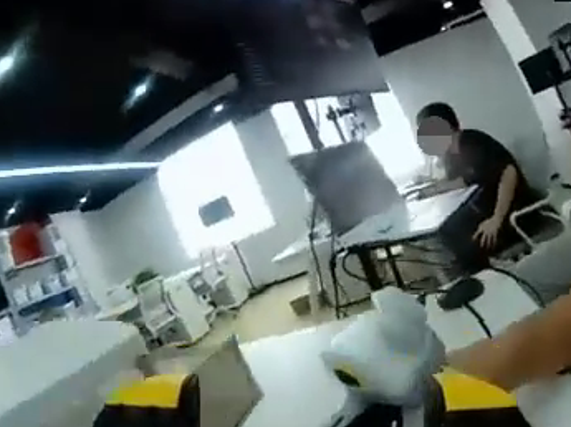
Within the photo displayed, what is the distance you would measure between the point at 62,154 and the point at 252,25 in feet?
14.27

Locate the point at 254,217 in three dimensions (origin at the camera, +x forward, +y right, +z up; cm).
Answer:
(486.1, -43.9, -5.9)

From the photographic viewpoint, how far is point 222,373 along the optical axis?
0.755 ft

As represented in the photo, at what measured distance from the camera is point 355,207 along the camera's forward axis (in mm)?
879

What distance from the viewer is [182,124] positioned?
4.92 meters

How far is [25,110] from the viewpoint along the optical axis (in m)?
2.65

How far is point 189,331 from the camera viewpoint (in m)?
3.67

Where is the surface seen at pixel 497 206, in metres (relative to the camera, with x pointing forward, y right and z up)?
(1.493, 1.038, 0.034)

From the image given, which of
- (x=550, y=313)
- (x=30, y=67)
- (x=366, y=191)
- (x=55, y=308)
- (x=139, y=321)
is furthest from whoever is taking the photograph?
(x=55, y=308)

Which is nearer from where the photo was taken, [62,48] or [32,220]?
[62,48]

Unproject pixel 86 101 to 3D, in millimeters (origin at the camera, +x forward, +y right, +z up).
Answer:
(3213, -2177, 1189)

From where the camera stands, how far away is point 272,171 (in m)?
4.82

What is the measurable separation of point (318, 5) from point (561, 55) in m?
2.78

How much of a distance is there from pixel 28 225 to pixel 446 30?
6.97 meters

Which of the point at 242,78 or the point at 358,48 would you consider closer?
the point at 242,78

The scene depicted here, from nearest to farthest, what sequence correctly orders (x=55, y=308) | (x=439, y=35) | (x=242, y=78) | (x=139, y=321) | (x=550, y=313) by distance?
(x=550, y=313)
(x=242, y=78)
(x=139, y=321)
(x=439, y=35)
(x=55, y=308)

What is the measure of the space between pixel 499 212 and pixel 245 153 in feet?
12.76

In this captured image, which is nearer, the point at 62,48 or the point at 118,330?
the point at 118,330

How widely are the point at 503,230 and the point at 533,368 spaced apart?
149.8cm

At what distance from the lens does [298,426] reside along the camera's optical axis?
16.45 inches

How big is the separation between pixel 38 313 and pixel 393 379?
5.71 metres

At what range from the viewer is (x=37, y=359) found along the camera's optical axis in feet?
0.76

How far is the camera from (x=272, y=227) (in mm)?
4825
